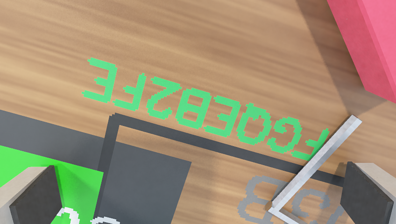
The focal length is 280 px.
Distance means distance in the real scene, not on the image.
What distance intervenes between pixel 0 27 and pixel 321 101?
99 mm

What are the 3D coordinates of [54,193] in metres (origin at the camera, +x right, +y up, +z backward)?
(-0.047, -0.027, -0.094)

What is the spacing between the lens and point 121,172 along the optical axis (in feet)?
0.32

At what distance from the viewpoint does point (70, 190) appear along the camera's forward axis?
0.10 metres

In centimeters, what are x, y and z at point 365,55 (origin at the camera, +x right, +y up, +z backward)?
(4.5, 1.5, -7.6)

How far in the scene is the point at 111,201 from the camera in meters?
0.10

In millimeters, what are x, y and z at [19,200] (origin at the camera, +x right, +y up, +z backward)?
(-48, -24, -76)

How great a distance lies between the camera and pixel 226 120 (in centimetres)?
9.2

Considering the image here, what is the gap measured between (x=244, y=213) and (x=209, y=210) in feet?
0.04

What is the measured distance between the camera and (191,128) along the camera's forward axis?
9.3cm

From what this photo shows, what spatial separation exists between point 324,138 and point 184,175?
0.05 m

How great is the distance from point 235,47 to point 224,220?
0.206ft

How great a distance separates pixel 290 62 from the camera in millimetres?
86

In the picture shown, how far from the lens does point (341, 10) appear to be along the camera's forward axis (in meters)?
0.07

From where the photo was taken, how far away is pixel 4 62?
0.282ft

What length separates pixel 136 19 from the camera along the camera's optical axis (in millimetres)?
82
